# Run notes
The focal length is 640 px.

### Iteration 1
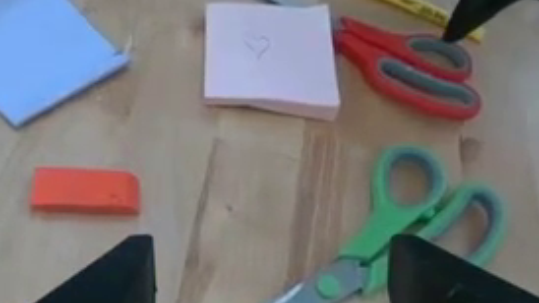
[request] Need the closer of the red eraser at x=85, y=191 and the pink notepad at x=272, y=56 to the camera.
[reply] The red eraser.

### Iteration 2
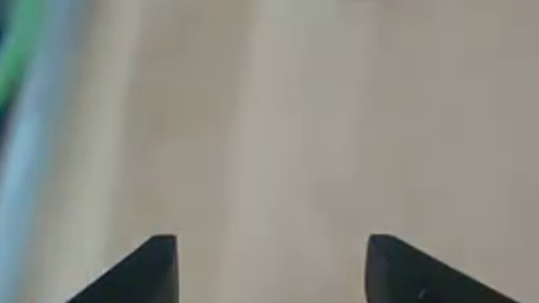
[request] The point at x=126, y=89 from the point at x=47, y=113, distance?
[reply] 3.3 centimetres.
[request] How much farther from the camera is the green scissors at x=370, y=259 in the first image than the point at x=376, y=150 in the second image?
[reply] 6.7 centimetres.
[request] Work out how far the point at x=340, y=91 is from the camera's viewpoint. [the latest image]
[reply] 24.8 centimetres.
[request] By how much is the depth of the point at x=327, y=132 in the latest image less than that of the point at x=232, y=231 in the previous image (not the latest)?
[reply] 5.9 centimetres.
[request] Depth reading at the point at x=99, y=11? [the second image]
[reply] 26.6 centimetres.
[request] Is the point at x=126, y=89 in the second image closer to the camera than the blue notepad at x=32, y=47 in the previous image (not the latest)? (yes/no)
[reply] Yes.
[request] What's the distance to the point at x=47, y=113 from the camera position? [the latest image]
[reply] 24.9 centimetres.
